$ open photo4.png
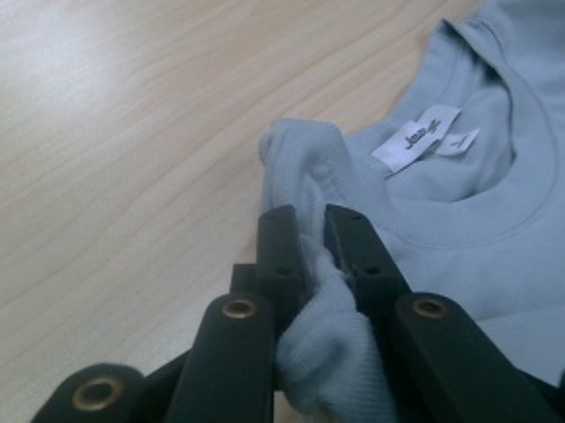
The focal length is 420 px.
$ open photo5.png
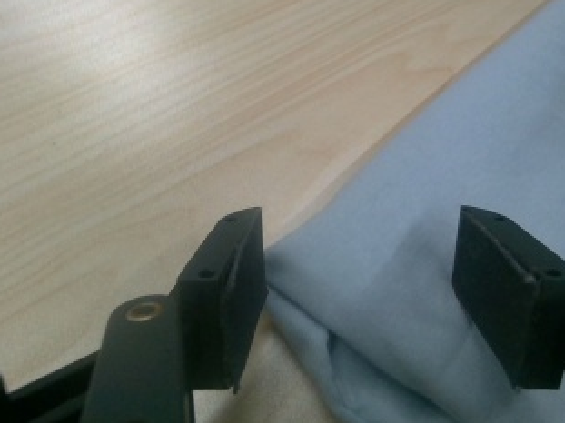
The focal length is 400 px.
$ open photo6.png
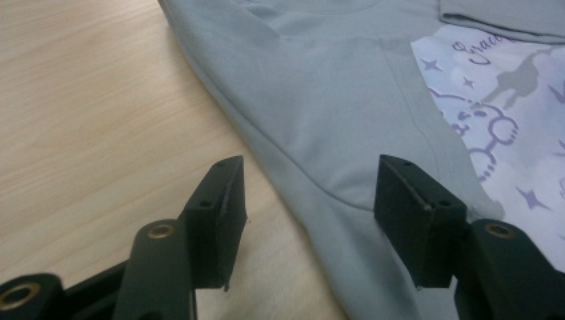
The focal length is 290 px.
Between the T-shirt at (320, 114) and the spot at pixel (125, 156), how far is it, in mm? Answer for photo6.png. They're about 101 millimetres apart.
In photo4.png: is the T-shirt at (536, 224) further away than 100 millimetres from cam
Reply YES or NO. YES.
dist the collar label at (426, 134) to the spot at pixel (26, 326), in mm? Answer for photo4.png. The distance is about 170 millimetres.
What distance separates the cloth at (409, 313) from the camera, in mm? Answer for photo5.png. Somewhere near 91 millimetres.
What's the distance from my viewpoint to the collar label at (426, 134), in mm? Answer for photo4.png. 187 millimetres from the camera.
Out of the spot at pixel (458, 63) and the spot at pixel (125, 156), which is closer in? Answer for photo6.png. Closer: the spot at pixel (125, 156)
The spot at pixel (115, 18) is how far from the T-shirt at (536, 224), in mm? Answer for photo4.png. Roughly 222 millimetres in a straight line.
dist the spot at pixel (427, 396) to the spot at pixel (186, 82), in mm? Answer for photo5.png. It comes to 142 millimetres.
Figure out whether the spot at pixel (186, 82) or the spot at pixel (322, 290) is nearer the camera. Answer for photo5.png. Should be the spot at pixel (322, 290).
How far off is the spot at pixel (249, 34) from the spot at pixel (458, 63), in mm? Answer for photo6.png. approx 136 millimetres
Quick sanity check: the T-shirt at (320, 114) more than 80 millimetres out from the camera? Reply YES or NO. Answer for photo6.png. YES.
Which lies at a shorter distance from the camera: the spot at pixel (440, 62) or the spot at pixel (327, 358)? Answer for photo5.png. The spot at pixel (327, 358) is the nearer one.
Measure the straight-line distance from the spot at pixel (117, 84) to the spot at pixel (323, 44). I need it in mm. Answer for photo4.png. Approximately 107 millimetres.
